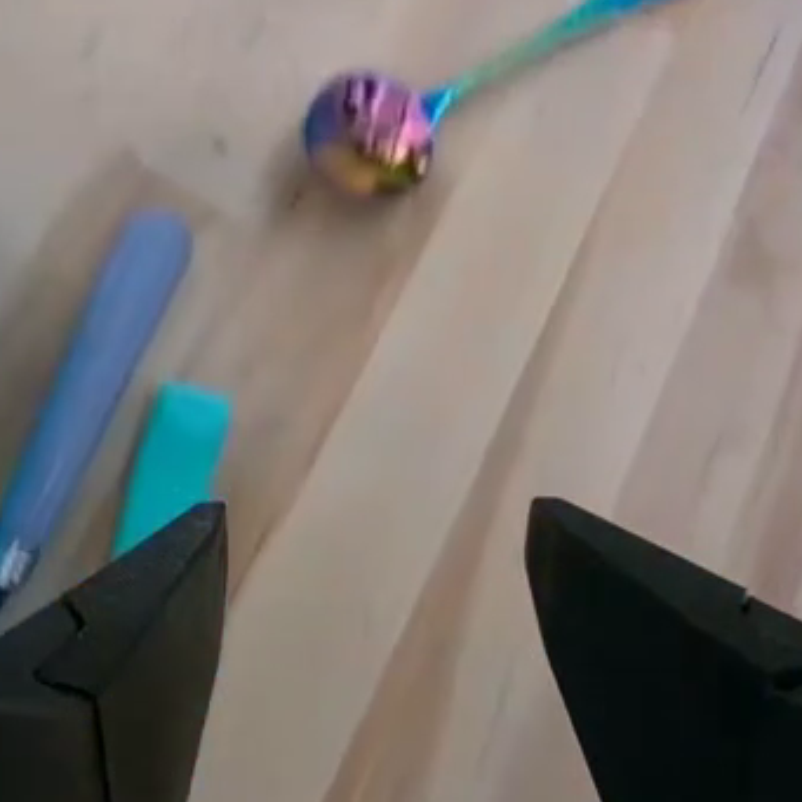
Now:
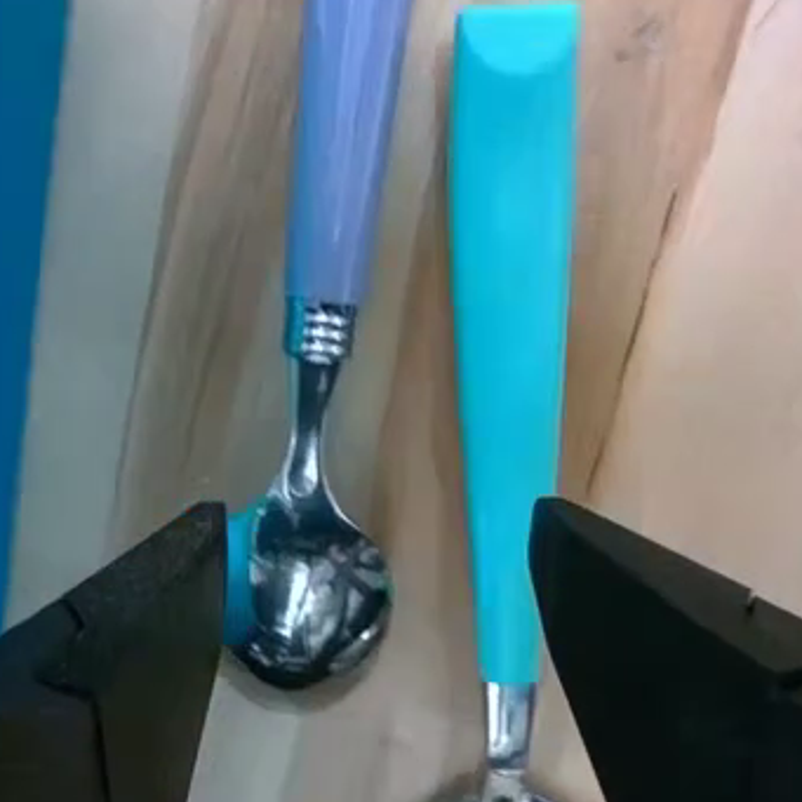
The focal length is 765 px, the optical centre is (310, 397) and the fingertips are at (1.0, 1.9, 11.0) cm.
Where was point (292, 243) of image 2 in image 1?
[11, 493]
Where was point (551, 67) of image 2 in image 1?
[208, 435]
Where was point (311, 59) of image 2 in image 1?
[63, 377]
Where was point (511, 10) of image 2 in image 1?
[192, 394]
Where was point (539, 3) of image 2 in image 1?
[209, 394]
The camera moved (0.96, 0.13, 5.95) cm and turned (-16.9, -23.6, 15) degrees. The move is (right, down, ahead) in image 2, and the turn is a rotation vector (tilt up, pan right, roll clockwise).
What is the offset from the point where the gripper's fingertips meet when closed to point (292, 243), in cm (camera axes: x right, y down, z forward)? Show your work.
Same point in image 1: (11, 493)
Lens distortion: small
Corrected for the turn = (11, 493) rotated by (16.9, 23.6, -15) degrees = (342, 296)
Disparity in y = 296 − 243 = 53 px
Pixels from centre = 296 − 397 = -101 px
Depth = (focal length × move down − pixels from centre × move ahead) ÷ disparity = (765 × 0.13 − (-101) × 5.95) ÷ 53 = (99.45 − (-600.95)) ÷ 53 = 700.4 ÷ 53 = 13.2 cm
Right of the camera = (x − centre x) × depth ÷ focal length = (292 − 310) × 13.2 ÷ 765 = -0.3 cm
Down from the camera = (y − centre y) × depth ÷ focal length = (243 − 397) × 13.2 ÷ 765 = -2.7 cm
From the fingertips = (right, down, depth) − fingertips = (-0.3, -2.7, 13.2) − (1.0, 1.9, 11.0) = (-1.3, -4.6, 2.2) cm
Between the fingers? no
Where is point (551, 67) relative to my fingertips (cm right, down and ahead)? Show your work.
Same point in image 1: (208, 435)
Lens distortion: small
Corrected for the turn = (208, 435) rotated by (16.9, 23.6, -15) degrees = (513, 186)
Disparity in y = 186 − 67 = 119 px
Pixels from centre = 186 − 397 = -211 px
Depth = (focal length × move down − pixels from centre × move ahead) ÷ disparity = (765 × 0.13 − (-211) × 5.95) ÷ 119 = (99.45 − (-1255.45)) ÷ 119 = 1354.9 ÷ 119 = 11.4 cm
Right of the camera = (x − centre x) × depth ÷ focal length = (551 − 310) × 11.4 ÷ 765 = 3.6 cm
Down from the camera = (y − centre y) × depth ÷ focal length = (67 − 397) × 11.4 ÷ 765 = -4.9 cm
From the fingertips = (right, down, depth) − fingertips = (3.6, -4.9, 11.4) − (1.0, 1.9, 11.0) = (2.6, -6.8, 0.4) cm
Between the fingers? no
